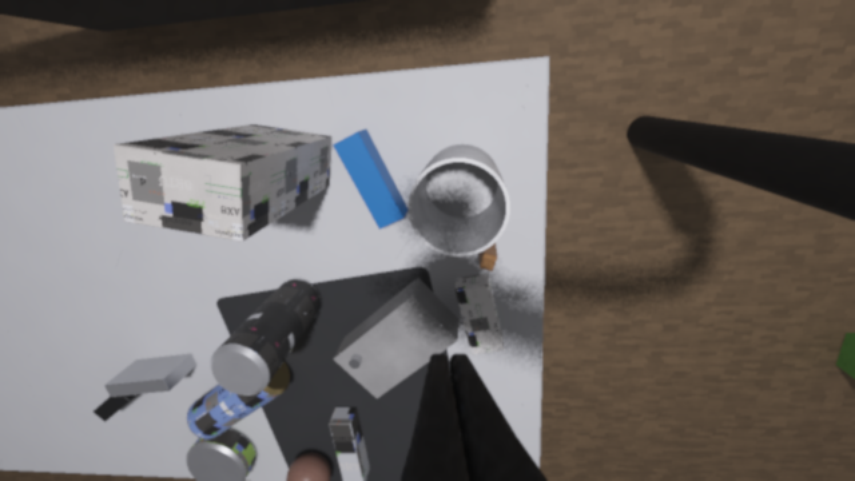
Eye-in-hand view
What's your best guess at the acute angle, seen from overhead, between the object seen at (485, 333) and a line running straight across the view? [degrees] 76°.
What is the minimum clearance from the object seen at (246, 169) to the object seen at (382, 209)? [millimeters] 11 millimetres.
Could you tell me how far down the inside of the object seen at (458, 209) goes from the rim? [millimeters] 94 millimetres.
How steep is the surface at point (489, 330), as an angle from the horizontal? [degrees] 0°.
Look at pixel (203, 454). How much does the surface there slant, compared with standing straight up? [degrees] 89°.
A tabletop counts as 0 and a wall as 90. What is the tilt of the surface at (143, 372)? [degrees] 90°.
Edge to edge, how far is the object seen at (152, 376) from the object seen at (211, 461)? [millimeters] 100 millimetres.
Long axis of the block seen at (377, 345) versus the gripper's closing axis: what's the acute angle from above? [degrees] 43°.
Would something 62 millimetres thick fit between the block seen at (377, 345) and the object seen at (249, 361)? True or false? False.
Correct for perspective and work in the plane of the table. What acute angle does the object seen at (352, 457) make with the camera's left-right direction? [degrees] 84°.
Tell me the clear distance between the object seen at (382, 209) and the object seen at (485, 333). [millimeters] 92 millimetres.
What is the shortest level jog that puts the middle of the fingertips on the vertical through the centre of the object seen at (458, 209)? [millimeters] 15 millimetres.
